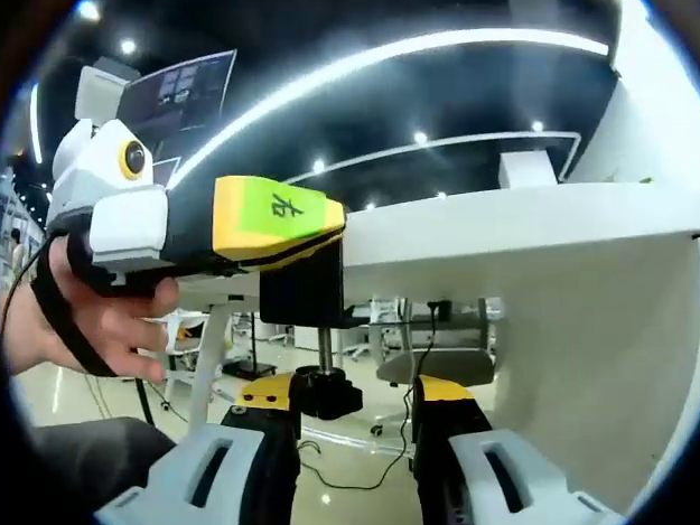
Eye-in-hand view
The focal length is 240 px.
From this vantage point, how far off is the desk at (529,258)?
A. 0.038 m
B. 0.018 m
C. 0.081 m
C
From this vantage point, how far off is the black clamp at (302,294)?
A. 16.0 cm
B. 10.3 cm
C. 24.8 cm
B
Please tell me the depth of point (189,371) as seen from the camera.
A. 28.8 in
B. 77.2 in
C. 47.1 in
C
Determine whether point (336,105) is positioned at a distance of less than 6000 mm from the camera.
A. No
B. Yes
B
